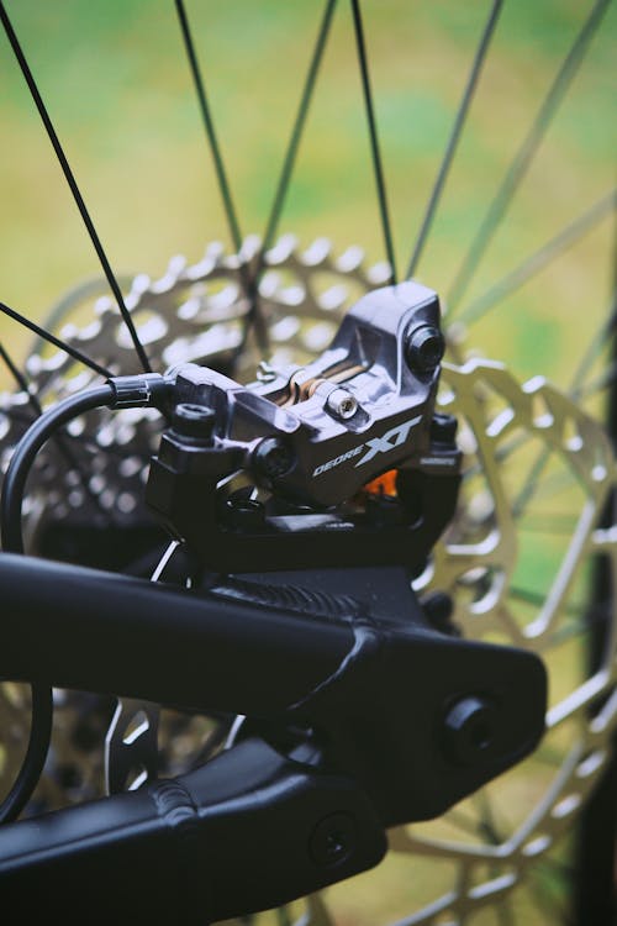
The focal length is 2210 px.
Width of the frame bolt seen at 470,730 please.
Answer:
approximately 1.9cm
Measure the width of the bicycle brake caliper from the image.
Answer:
approximately 5.7cm
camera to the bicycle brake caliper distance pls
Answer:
approximately 57.1cm
